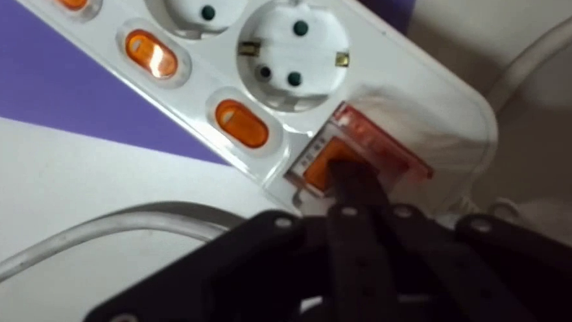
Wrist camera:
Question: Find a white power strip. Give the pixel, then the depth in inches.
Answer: (211, 67), 6.7 inches

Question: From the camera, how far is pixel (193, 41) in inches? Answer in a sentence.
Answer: Pixel (193, 41) lies at roughly 6.5 inches from the camera.

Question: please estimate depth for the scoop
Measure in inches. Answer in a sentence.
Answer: I can't tell, because I don't see any scoop.

